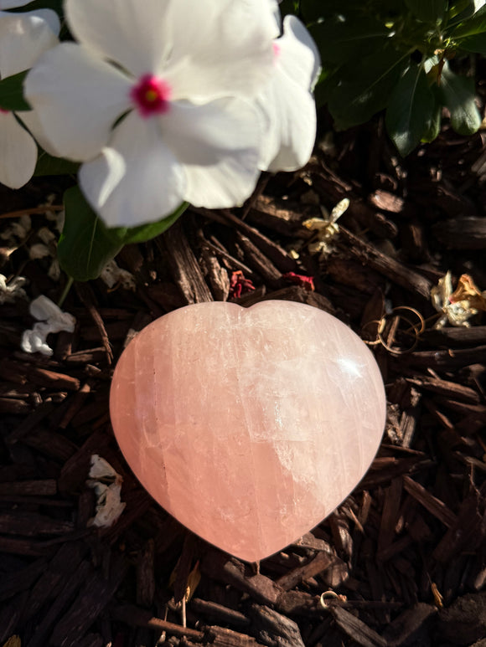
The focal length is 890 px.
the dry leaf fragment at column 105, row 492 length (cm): 2.1
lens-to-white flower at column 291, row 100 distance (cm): 16.8
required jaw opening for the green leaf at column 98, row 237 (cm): 2.7
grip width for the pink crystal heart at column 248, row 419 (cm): 7.3
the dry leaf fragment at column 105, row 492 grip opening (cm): 0.8
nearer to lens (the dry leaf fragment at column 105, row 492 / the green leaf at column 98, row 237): green leaf
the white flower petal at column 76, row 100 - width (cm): 2.0
